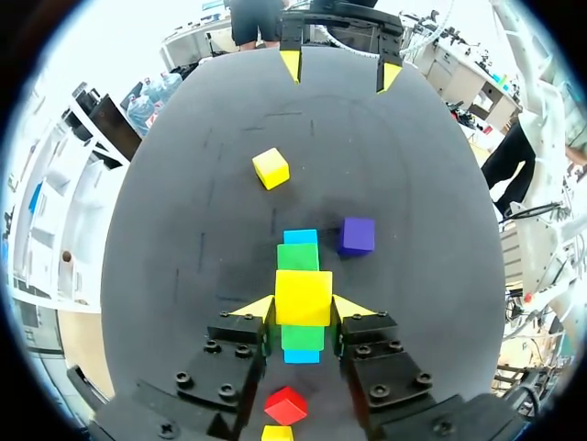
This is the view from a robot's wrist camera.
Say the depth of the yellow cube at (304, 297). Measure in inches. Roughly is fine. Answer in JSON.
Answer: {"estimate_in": 4}
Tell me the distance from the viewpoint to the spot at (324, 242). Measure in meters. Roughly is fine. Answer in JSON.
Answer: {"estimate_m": 0.20}
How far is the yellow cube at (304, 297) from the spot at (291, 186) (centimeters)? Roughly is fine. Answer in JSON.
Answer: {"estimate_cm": 14}
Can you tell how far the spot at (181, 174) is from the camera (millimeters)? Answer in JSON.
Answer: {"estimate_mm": 236}
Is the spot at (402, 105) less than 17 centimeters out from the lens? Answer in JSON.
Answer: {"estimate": false}
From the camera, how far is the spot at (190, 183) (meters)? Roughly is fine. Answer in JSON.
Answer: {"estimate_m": 0.23}
